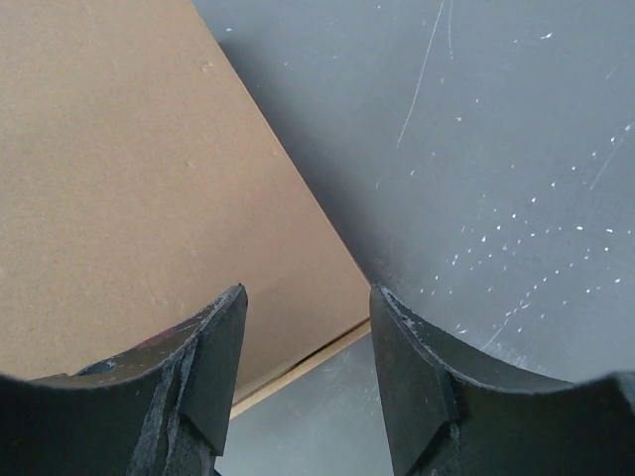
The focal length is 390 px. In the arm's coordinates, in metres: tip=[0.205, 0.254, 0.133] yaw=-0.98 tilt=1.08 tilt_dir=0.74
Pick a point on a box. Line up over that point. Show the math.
Box: pixel (153, 193)
Where the gripper would land: (334, 299)
Offset right in the picture ~ -0.089 m
Offset up in the picture ~ 0.052 m
Picture right, in the arm's axes = (cos(yaw), sin(yaw)) = (cos(-0.98), sin(-0.98)) = (0.557, -0.830)
Picture up, in the arm's axes = (-sin(yaw), cos(yaw)) = (0.830, 0.557)
Move = offset right * picture right + offset up * picture up = -0.089 * (0.557, -0.830) + 0.052 * (0.830, 0.557) = (-0.006, 0.103) m
Target = tip + move = (0.205, 0.254) + (-0.006, 0.103) = (0.199, 0.357) m
Length of the move = sqrt((-0.006)**2 + 0.103**2) = 0.103 m
Already lined up (within 0.02 m)? 0.103 >= 0.02, so no
